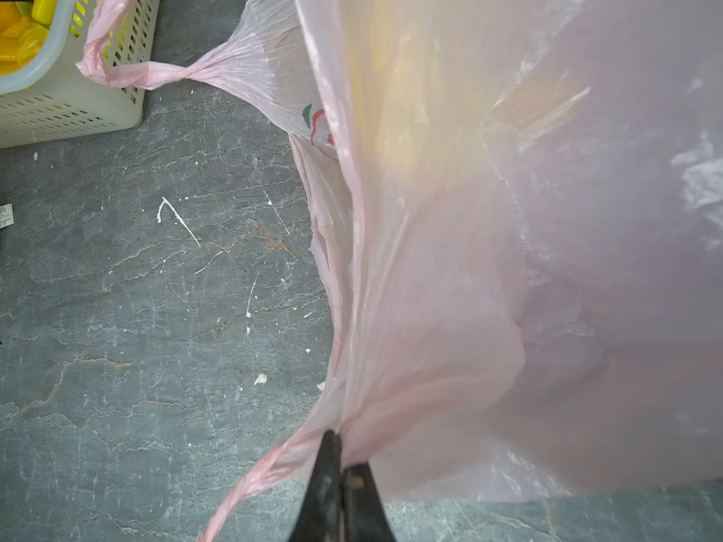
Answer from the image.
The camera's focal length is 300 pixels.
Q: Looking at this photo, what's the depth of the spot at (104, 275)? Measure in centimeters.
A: approximately 28.8 cm
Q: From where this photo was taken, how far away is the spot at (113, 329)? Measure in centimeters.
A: approximately 27.5 cm
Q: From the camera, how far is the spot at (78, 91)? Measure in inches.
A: approximately 9.1 in
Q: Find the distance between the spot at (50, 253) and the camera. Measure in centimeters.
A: approximately 30.4 cm
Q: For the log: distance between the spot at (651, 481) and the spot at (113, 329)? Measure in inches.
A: approximately 16.6 in
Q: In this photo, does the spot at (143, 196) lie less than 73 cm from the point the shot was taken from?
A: yes
